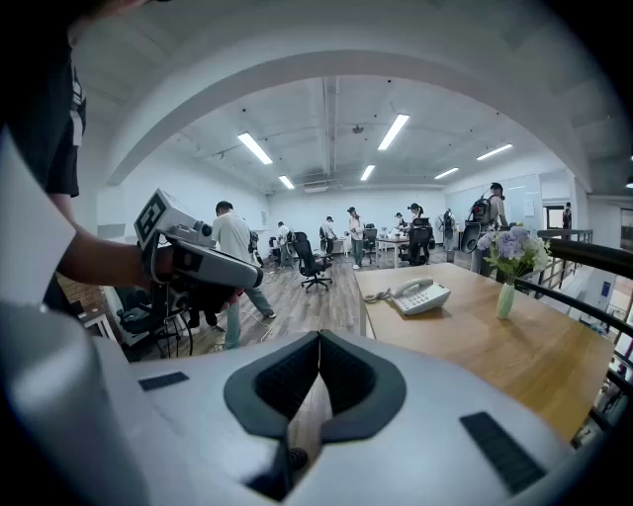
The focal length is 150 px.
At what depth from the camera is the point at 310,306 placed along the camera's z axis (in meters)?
2.196

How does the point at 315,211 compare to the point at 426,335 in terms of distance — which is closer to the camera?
the point at 426,335

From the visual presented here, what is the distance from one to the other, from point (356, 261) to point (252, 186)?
431.0 cm

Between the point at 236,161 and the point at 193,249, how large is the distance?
453.8 centimetres

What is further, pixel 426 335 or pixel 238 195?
pixel 238 195

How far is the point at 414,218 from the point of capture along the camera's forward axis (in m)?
2.296

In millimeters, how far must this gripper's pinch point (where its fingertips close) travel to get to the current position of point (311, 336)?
11

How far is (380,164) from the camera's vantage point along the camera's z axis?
4.555 meters

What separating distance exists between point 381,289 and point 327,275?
9.675 ft

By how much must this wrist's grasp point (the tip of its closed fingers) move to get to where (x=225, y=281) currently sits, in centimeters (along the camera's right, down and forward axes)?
(-9.3, -2.6, 3.6)

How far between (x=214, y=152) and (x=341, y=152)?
3.362 m

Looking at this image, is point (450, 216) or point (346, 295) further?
point (450, 216)

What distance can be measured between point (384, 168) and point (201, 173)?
5.638 metres

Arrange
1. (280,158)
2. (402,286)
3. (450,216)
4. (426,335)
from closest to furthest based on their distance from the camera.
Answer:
1. (426,335)
2. (402,286)
3. (280,158)
4. (450,216)

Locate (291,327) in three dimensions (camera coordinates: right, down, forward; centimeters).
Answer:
(-33.9, 87.5, 169.6)

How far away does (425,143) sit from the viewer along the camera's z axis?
3122 mm

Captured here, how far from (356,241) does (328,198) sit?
2.494 m

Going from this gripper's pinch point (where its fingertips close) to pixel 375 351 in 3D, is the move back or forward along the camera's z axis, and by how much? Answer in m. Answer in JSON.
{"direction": "back", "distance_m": 0.034}

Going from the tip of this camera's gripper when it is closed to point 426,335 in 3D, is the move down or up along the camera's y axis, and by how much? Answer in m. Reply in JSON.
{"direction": "down", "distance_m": 0.189}

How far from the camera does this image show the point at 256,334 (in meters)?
1.575

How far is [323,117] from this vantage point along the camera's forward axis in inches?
88.24

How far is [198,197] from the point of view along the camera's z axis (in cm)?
253.3

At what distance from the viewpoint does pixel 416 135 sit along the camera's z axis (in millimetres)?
2851

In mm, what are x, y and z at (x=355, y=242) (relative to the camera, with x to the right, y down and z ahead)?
(990, -358, 3977)

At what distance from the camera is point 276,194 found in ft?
18.758

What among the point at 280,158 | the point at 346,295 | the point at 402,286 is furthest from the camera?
the point at 280,158

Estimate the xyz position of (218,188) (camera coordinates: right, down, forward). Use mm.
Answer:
(-2517, -1686, 3117)
